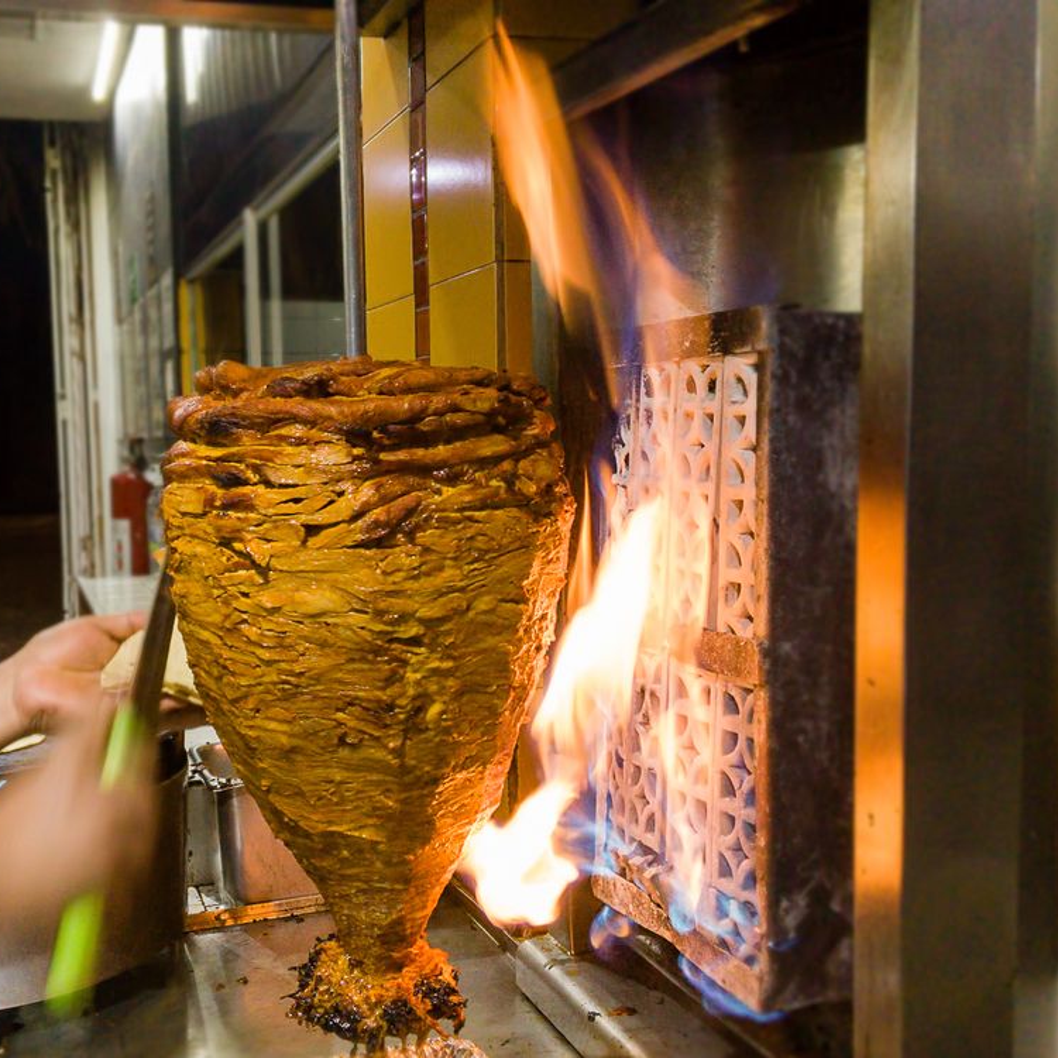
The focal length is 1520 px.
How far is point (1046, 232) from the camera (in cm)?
95.8
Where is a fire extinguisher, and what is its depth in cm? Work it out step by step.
Location: (130, 514)
Edge pixels: (130, 572), (131, 438)
Size in pixels = sqrt((131 - 130)**2 + (572 - 438)**2) = 134 px
Real size ~ 37.7 cm
Distance = focal length * real size / size in pixels = 1520 * 37.7 / 134 = 427.6 cm
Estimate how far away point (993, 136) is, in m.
0.951
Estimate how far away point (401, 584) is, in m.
1.090
